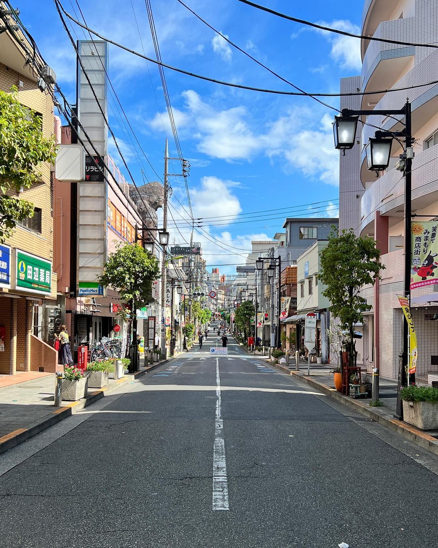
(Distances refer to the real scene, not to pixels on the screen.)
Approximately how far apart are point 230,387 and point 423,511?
1200cm

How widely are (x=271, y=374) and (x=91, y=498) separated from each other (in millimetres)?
20151

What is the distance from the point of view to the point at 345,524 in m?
5.00

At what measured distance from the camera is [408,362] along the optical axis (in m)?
11.1

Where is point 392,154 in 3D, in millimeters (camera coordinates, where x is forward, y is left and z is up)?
(24359, -8245, 5638)

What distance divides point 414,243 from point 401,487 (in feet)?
29.9

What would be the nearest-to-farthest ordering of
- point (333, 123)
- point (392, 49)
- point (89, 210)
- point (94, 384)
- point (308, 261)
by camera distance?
1. point (333, 123)
2. point (94, 384)
3. point (392, 49)
4. point (89, 210)
5. point (308, 261)

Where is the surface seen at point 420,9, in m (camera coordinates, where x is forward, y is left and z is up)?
(19.28, -7.56, 9.90)

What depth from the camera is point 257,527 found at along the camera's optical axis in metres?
4.87

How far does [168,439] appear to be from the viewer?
8.70m

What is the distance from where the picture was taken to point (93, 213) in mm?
29625

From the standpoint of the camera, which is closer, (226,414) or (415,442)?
(415,442)

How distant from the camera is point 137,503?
550 cm

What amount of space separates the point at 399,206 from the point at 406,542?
1703cm

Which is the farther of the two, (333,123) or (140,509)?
(333,123)

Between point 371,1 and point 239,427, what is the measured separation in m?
20.4

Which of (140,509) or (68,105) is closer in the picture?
(140,509)

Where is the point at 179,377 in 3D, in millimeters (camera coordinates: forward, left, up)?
(22250, 1731, -4464)

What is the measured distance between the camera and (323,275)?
1703 cm

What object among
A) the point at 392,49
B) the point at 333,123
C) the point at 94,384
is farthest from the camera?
the point at 392,49

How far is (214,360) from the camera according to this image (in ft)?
120

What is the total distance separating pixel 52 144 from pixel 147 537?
21.0ft

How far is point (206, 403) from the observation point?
13039mm
